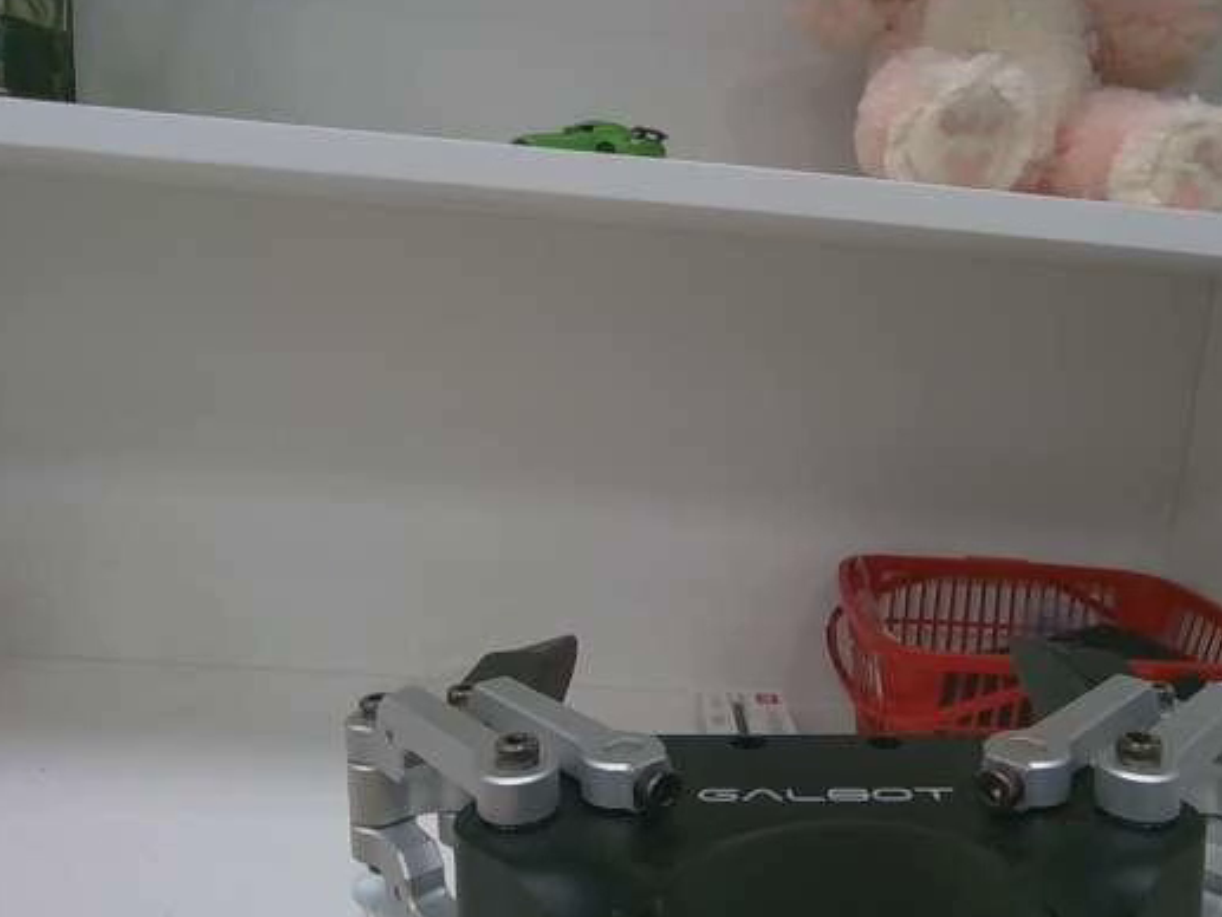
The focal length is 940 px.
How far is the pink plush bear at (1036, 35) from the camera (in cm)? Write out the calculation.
Physical size ≈ 22.1 cm
Opposite edges: (816, 35), (1213, 35)
Size in pixels = 1213 − 816 = 397 px
Distance = focal length × physical size / size in pixels = 940 × 22.1 / 397 = 52.3 cm
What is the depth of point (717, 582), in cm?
66.3
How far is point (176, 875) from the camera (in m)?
0.443
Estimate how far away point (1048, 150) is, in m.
0.491
